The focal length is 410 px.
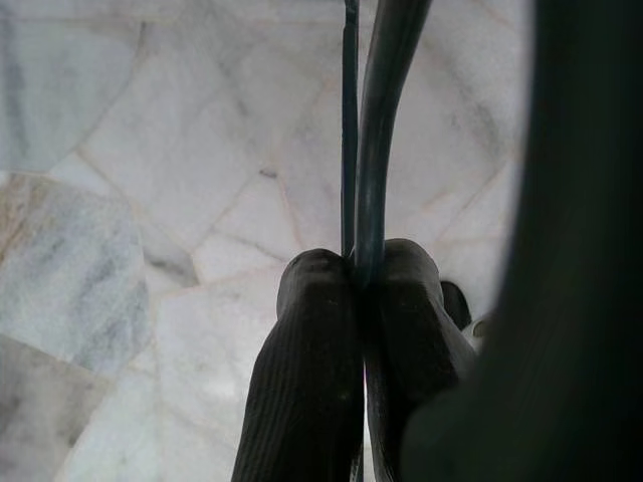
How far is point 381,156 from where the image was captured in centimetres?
8.1

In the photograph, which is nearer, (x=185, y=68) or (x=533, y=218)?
(x=533, y=218)

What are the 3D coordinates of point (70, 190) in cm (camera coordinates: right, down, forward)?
(-48.3, -10.0, 78.8)

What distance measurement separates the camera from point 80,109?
79.5cm

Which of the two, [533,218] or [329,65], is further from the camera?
[329,65]

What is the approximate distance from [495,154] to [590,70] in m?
0.623

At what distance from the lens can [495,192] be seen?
635 millimetres

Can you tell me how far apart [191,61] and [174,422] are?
2.165 feet

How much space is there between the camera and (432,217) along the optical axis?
65.0 centimetres

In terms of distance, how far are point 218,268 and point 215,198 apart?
125 millimetres

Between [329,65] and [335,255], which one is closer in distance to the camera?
[335,255]

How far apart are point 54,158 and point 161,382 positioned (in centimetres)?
48.6

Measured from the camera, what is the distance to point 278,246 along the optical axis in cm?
69.8

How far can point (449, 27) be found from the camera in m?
0.660

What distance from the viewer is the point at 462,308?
24.99 inches

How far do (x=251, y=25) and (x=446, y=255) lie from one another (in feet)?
1.736

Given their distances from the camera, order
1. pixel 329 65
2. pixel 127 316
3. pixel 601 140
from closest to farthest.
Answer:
pixel 601 140 < pixel 329 65 < pixel 127 316

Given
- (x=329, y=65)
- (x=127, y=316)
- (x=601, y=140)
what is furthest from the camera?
(x=127, y=316)

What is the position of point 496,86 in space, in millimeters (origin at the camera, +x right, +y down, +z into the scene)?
(285, -248, 642)

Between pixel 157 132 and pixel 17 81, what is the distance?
355 mm

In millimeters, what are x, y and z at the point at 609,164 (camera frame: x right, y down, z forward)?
(49, -13, 68)

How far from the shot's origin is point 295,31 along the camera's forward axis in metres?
0.708

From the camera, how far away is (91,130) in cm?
78.6
